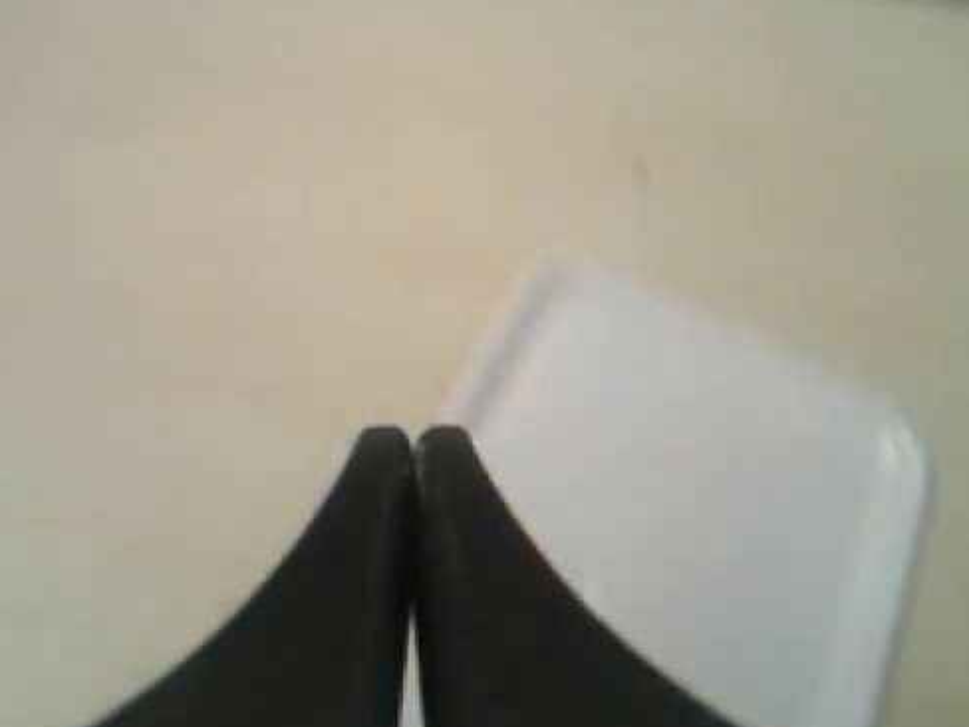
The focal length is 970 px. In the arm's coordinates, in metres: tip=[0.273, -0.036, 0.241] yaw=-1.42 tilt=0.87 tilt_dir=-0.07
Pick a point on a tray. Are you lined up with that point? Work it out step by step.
Tray: pixel (707, 481)
Where the gripper would land, going straight down: (229, 658)
Gap right in the image: about 0.194 m
Gap up in the image: about 0.071 m
Image right, in the arm's axes = (cos(yaw), sin(yaw)) = (cos(-1.42), sin(-1.42)) = (0.150, -0.989)
Image up, in the arm's axes = (-sin(yaw), cos(yaw)) = (0.989, 0.150)
Move = gap right * image right + gap up * image up = 0.194 * (0.150, -0.989) + 0.071 * (0.989, 0.150) = (0.099, -0.181) m
New position = tip + move = (0.273, -0.036) + (0.099, -0.181) = (0.372, -0.217) m
Distance to move = sqrt(0.099^2 + (-0.181)^2) = 0.206 m
Lined up (within 0.02 m)? 0.206 >= 0.02, so no
